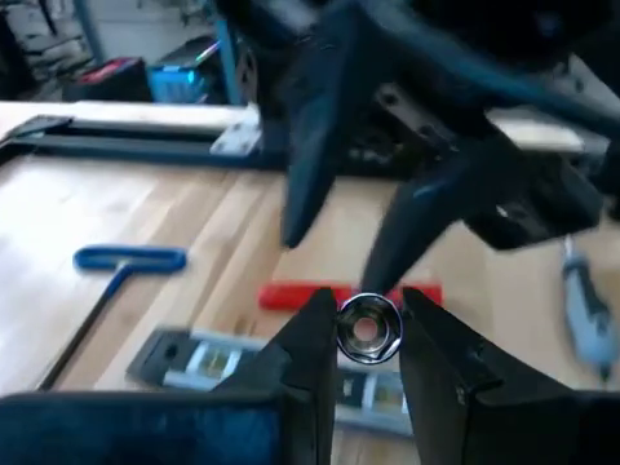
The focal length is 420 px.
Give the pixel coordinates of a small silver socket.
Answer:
[364,324]

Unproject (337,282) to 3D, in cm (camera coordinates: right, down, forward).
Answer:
(2.4, 4.1, 34.7)

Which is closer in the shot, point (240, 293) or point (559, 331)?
point (559, 331)

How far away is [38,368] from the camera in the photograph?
0.989 ft

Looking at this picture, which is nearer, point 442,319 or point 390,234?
point 442,319

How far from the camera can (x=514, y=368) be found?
63 millimetres

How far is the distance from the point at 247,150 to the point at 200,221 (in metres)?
0.110

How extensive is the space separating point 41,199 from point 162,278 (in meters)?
0.224

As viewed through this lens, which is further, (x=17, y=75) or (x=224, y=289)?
(x=17, y=75)

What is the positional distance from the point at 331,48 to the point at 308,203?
5.8cm

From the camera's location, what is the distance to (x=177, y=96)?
184.9cm

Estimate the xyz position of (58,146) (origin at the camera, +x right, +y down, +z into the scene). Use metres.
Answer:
(-0.323, -0.111, 0.554)

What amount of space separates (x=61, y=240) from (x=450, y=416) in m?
0.443

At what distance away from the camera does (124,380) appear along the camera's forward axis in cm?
28.9

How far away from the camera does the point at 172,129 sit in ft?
1.853

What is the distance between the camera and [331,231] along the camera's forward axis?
1.314 ft

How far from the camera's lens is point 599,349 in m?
0.252

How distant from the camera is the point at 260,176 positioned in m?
0.492
